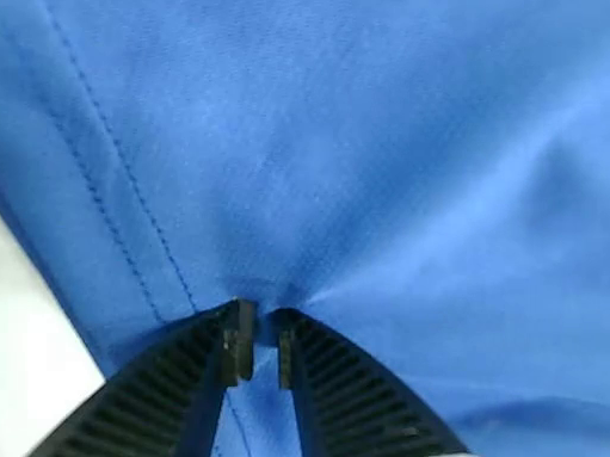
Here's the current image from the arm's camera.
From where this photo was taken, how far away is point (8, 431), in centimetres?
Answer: 13 centimetres
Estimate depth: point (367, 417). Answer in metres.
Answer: 0.09 metres
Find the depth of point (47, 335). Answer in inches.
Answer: 5 inches
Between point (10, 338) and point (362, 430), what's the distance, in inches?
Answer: 3 inches
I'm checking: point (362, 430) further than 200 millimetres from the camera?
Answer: no
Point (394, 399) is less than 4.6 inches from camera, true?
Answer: yes
